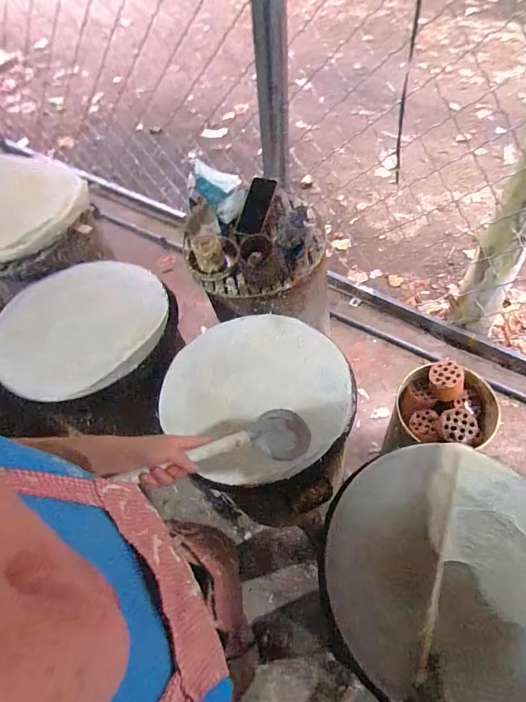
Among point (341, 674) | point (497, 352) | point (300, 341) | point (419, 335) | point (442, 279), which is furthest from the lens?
point (442, 279)

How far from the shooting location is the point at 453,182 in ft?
7.813

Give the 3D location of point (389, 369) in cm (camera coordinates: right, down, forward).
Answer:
(56.9, 8.5, 162.3)

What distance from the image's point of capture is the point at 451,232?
6.941 ft

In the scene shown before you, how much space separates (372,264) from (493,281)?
2.435 feet

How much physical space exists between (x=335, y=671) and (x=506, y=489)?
897mm

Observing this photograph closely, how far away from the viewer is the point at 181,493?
4.750 ft

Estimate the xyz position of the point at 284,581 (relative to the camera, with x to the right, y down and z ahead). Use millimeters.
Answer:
(76, 786, 1213)

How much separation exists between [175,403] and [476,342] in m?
1.404

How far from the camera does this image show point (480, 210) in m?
2.194

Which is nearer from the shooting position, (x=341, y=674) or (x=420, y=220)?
(x=341, y=674)

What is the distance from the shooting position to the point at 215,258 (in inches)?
38.24

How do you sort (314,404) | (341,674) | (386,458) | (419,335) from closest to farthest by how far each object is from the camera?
(386,458) → (314,404) → (341,674) → (419,335)

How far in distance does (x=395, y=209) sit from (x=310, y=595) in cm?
212.8

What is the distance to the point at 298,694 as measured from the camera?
1.025m

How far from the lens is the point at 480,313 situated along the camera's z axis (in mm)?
1539

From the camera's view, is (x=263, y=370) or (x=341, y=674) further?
(x=341, y=674)

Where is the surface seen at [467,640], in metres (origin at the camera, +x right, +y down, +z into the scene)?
(0.284, 0.402, 0.456)

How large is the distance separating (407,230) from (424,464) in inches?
75.83

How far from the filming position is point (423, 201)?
2311mm

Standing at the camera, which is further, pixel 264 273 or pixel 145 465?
pixel 264 273

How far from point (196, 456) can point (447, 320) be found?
1478 mm

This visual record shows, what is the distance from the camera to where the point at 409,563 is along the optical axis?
1.685 feet
